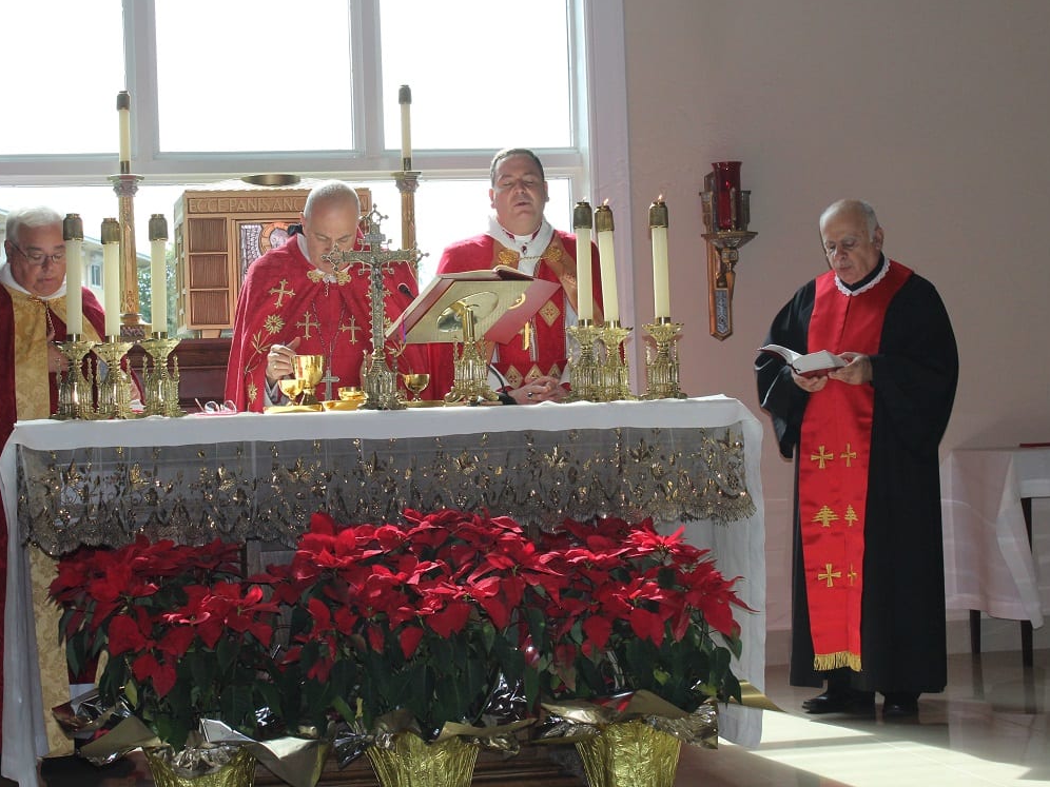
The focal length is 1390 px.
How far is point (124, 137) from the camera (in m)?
5.17
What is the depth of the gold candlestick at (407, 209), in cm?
524.8
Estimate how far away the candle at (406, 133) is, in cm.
493.0
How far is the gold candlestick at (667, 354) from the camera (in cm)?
414.8
